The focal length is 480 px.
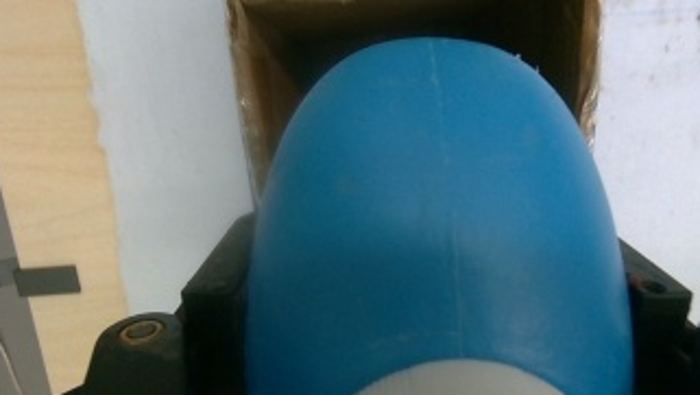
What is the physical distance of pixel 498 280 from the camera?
0.210 feet

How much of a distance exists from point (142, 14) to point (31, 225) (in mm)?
171

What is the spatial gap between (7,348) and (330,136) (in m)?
1.334

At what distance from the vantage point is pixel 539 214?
69 mm

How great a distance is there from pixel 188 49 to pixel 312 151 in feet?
0.851

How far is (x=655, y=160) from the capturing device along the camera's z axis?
0.301 meters

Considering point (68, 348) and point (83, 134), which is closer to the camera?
point (83, 134)

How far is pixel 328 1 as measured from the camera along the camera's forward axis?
133 millimetres

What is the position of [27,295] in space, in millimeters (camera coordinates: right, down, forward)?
(-237, 72, 353)

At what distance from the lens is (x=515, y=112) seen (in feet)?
0.256

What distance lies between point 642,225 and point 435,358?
0.311 metres

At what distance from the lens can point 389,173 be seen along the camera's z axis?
71mm

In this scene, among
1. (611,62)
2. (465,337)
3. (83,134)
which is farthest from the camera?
(83,134)

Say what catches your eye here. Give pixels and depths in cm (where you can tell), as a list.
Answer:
- box (406, 3)
- bottle (439, 252): 6.5 cm

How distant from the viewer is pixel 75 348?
361 mm

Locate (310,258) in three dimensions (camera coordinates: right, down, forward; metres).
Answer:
(-0.006, 0.009, 0.069)

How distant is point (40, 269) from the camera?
1.143ft

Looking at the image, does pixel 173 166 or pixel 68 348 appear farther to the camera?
pixel 68 348
